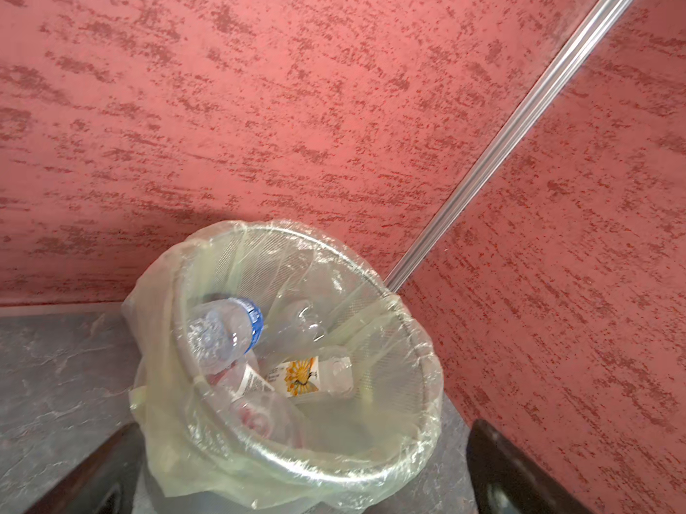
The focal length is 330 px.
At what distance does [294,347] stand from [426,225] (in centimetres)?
56.4

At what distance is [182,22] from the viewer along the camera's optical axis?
12.66 inches

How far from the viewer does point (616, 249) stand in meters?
0.646

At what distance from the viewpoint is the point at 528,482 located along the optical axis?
0.250ft

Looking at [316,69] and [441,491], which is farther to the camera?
[441,491]

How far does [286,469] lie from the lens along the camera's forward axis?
0.207 metres

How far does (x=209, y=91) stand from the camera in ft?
1.248

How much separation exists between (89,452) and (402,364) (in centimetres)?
38.7

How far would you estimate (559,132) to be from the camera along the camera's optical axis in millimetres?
709

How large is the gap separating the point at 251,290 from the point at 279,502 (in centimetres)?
24.4

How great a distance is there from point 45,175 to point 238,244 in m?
0.247

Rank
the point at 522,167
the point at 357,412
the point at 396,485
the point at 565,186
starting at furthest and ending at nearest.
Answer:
1. the point at 522,167
2. the point at 565,186
3. the point at 357,412
4. the point at 396,485

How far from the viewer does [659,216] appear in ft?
1.994

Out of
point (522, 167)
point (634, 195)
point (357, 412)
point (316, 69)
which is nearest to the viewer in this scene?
point (357, 412)

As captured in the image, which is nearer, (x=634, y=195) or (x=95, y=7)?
(x=95, y=7)

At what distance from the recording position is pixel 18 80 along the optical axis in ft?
0.928

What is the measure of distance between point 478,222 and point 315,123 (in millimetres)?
502

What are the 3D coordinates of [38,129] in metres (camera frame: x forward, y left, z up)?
(0.316, 0.329, 0.129)

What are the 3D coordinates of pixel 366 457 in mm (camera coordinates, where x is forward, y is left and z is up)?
(255, -16, -142)

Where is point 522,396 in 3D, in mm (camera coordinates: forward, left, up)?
(749, -373, -276)

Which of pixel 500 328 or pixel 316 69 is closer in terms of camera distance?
pixel 316 69

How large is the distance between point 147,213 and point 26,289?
0.689 ft

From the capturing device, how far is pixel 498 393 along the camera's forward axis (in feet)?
2.577
